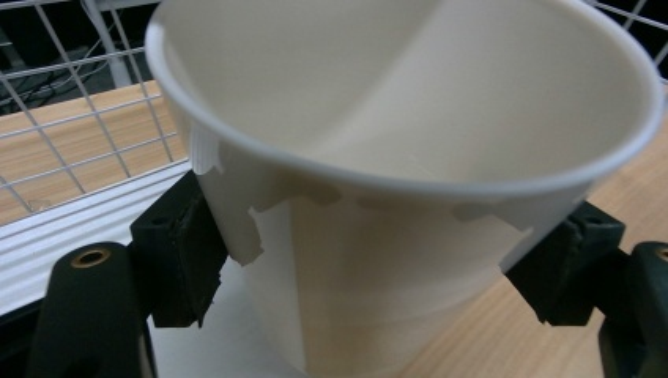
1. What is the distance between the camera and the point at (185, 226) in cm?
7.1
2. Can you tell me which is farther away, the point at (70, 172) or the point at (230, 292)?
point at (70, 172)
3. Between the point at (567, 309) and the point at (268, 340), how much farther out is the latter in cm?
6.0
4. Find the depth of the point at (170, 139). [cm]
24.1
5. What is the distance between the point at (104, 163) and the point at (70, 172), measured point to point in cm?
4.2
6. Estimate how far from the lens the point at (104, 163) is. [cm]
22.5
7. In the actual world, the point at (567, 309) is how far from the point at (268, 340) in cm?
10.6
